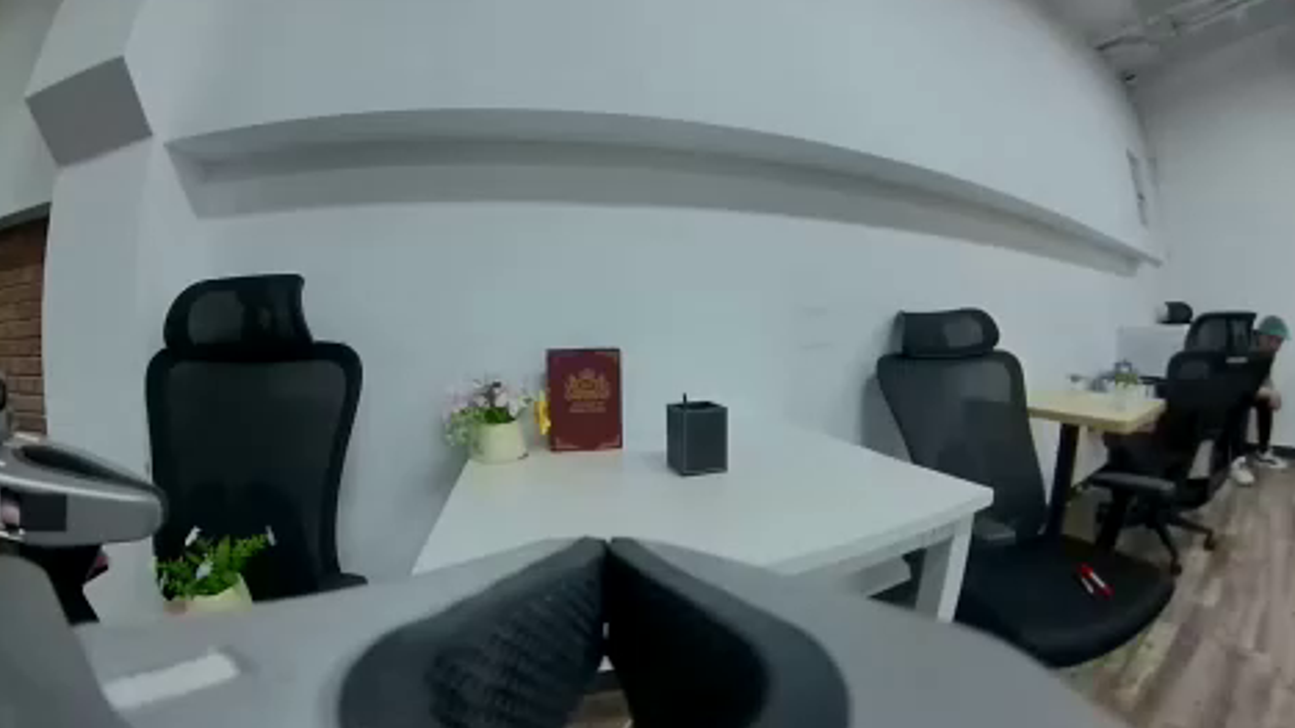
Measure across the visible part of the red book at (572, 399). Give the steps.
Real size ≈ 16.6 cm
Endpoints: (543, 399), (621, 399)
Size in the image = 621 − 543 = 78 px
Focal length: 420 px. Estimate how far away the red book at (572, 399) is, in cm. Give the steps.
Depth = focal length × real size / size in the image = 420 × 16.6 / 78 = 89.4 cm
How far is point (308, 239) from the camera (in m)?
0.823
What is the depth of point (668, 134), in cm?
93.5
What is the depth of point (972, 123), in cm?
115.5
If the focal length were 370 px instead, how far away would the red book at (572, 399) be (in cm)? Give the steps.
Depth = focal length × real size / size in the image = 370 × 16.6 / 78 = 78.7 cm
